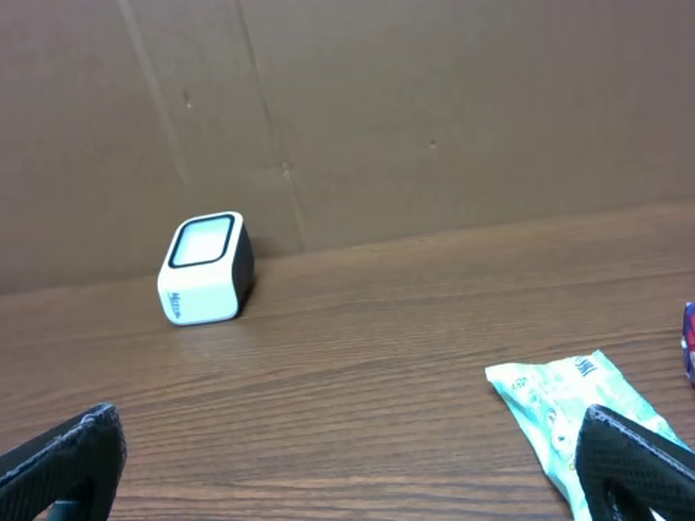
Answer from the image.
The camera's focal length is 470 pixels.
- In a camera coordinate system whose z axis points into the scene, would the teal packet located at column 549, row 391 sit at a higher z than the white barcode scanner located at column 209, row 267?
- No.
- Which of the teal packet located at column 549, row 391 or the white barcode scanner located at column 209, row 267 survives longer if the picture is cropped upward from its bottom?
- The white barcode scanner.
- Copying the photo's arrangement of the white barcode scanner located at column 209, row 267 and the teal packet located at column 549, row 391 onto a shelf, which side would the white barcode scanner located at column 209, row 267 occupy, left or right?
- Left.
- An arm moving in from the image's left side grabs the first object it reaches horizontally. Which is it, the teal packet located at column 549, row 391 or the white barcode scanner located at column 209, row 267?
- The white barcode scanner.
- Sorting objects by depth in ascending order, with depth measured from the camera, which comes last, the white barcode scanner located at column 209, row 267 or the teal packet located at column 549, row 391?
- The white barcode scanner.
